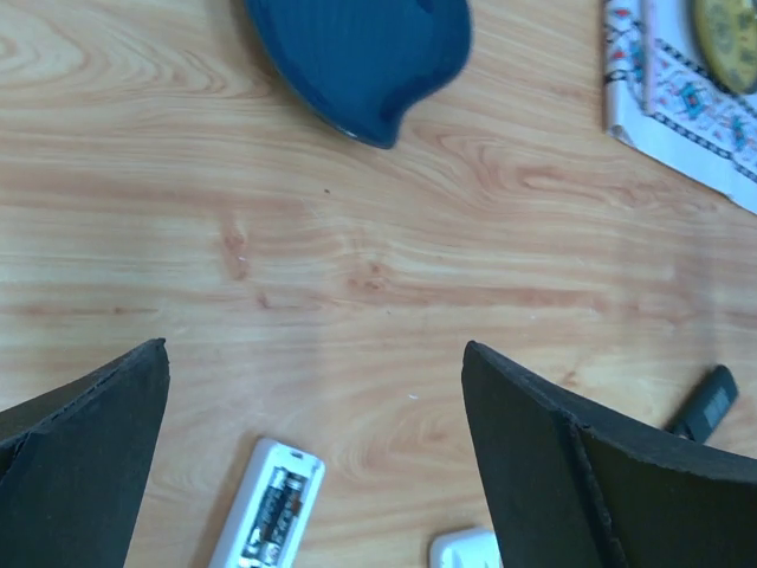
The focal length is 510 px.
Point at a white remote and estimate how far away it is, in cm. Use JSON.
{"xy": [283, 476], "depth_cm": 26.3}
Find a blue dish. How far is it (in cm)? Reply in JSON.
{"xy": [367, 53], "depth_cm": 31.5}
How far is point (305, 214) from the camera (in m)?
0.304
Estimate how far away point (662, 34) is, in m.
0.498
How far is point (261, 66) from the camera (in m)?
0.298
